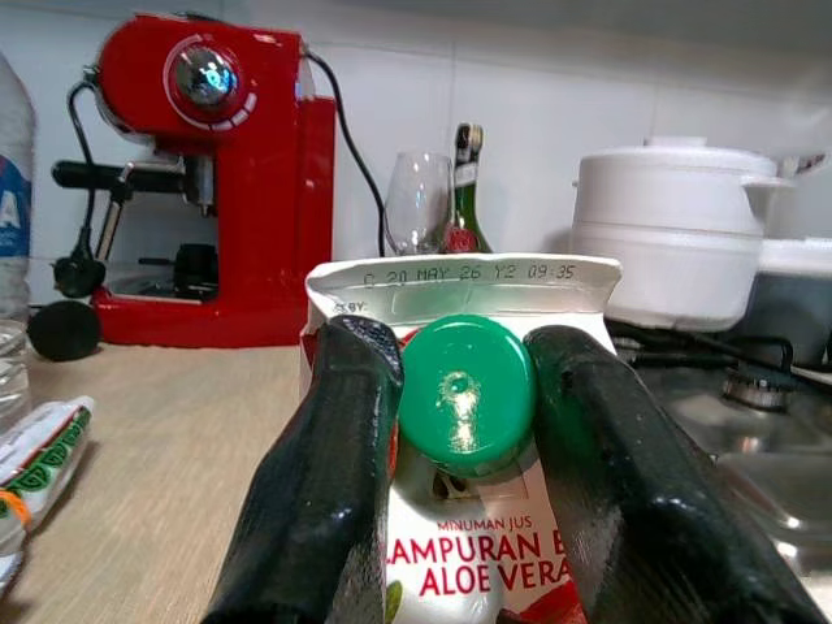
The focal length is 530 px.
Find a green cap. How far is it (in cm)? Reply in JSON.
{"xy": [466, 406], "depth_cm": 9.3}
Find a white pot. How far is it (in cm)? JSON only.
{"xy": [674, 208], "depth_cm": 47.8}
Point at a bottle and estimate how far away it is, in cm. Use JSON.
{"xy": [463, 237], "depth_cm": 58.0}
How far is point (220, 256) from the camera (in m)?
0.459
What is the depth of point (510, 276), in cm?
11.5
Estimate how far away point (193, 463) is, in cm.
25.2
